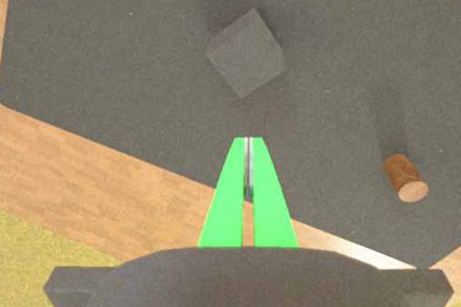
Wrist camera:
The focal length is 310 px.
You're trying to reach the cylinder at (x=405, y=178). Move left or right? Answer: Right.
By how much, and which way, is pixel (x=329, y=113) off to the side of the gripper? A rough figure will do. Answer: Right 8cm.
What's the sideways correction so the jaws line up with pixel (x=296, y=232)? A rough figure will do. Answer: Right 6cm.
